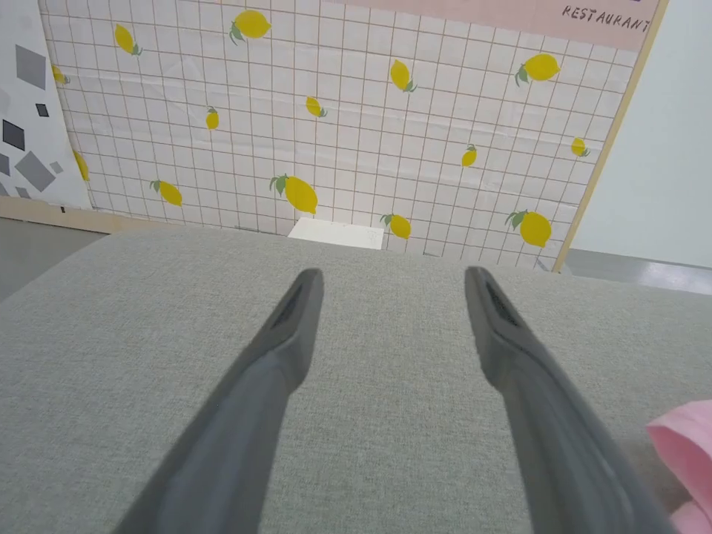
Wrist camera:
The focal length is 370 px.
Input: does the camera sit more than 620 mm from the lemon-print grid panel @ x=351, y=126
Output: Yep
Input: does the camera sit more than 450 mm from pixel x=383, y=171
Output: Yep
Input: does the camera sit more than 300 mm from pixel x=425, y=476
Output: Nope
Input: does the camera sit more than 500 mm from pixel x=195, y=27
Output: Yep
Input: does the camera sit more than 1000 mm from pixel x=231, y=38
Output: Nope
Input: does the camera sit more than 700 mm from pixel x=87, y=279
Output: Nope
